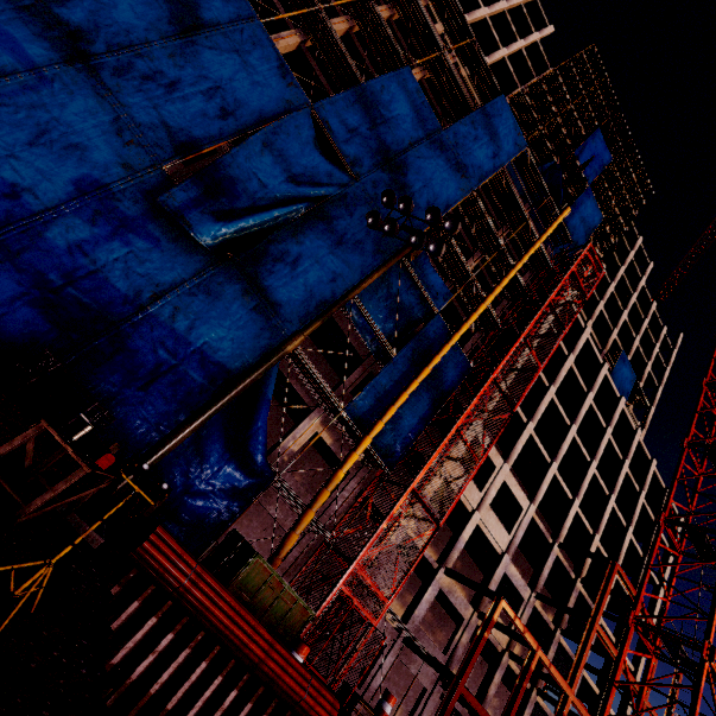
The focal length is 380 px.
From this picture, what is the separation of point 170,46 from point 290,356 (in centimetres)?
1295

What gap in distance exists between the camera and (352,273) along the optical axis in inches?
714

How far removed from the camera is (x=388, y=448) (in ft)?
60.4

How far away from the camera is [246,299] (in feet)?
50.1

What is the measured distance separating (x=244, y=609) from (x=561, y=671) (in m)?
35.5

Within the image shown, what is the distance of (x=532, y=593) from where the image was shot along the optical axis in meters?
25.8

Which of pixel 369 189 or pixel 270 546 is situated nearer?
pixel 369 189

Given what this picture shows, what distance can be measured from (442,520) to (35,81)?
23027 millimetres

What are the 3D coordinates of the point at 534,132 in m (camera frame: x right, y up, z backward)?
(17.38, 22.25, -36.91)

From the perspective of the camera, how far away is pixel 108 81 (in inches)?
522

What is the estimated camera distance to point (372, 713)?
14.7 m

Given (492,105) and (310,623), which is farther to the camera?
(492,105)

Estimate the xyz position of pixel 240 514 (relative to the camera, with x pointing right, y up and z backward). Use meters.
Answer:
(-4.47, -5.92, -14.53)

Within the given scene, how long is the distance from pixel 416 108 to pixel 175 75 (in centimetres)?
1303

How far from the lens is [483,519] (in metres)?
24.2

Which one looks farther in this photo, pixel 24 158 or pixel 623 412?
pixel 623 412

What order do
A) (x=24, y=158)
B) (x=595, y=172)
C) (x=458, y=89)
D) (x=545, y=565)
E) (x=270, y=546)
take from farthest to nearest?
(x=595, y=172)
(x=545, y=565)
(x=458, y=89)
(x=270, y=546)
(x=24, y=158)

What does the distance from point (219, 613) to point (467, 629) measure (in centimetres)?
1971

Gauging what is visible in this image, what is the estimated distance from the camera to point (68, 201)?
12.3 m

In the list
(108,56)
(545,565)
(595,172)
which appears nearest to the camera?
(108,56)

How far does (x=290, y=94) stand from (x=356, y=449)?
645 inches

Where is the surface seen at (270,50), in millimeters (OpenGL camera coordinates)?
(-3979, 13889, -16794)

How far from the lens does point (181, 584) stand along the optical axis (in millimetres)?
7988
